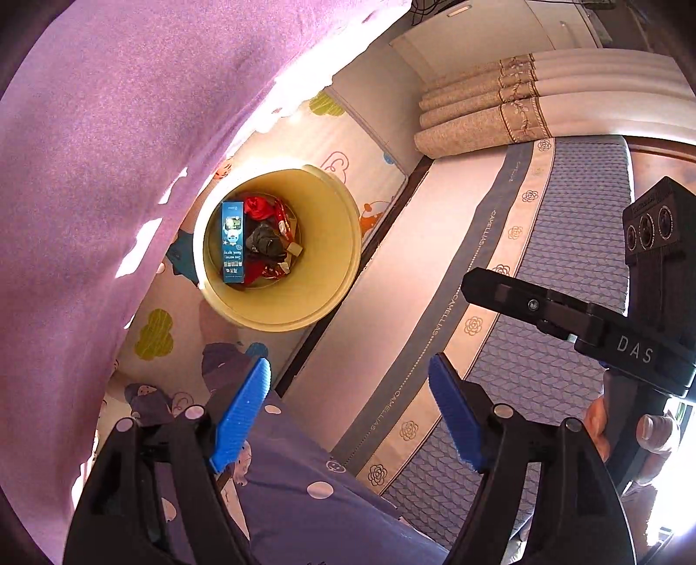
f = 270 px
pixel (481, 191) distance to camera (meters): 0.558
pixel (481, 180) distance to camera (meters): 0.575
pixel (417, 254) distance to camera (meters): 0.619
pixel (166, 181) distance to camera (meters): 0.149
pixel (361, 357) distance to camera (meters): 0.567
